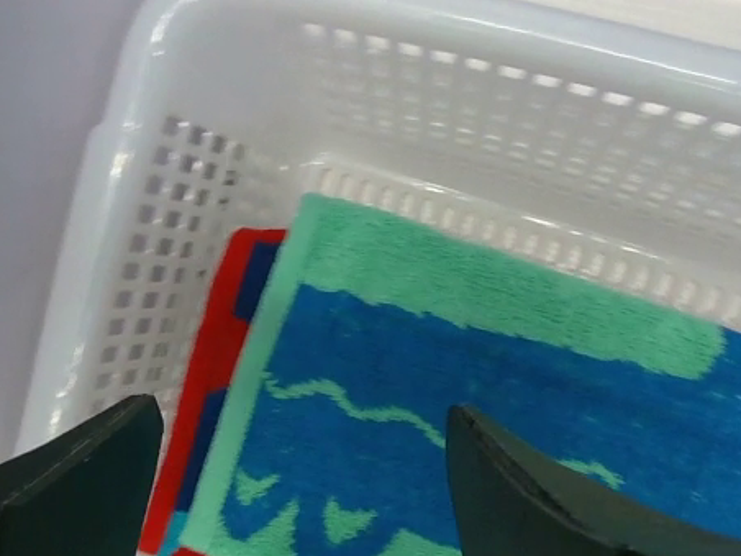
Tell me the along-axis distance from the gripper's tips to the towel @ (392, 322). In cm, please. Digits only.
6.3
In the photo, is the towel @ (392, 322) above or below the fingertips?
above
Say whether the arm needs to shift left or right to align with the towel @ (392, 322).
right
